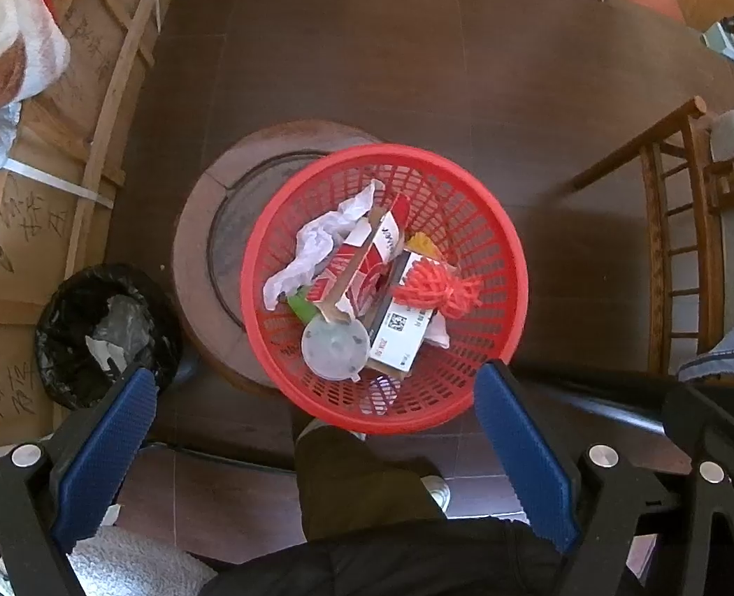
**Question:** how far is the small white box located at [401, 332] from the dark brown tiled floor located at [370, 68] in real life
**Answer:** 80.6 cm

**Question:** Which has more distance from the camera: the red plastic basket located at [482, 234] or the wooden chair located at [686, 249]?
**Answer:** the wooden chair

**Question:** Would the small white box located at [401, 332] be farther from the viewpoint than the wooden crate located at [63, 151]?
**Answer:** nope

**Question:** Estimate the true distance between the black bag located at [105, 332] and the wooden crate located at [63, 151].
**Answer:** 35.0 cm

**Question:** What margin of depth does the round wooden stool located at [203, 249] have over the crumpled white paper located at [321, 241]?
**Answer:** 13.5 cm

**Question:** From the viewpoint of this shot, is the spot at [335, 69] under 60 cm away?
**Answer:** nope

